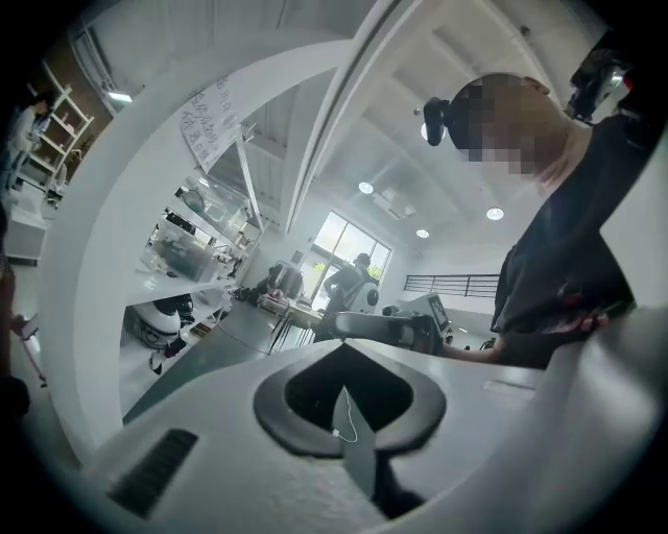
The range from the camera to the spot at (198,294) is one hundred fifty-four centimetres.
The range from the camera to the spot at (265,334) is two hundred fifty-nine centimetres.
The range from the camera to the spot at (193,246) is ninety-eight centimetres.
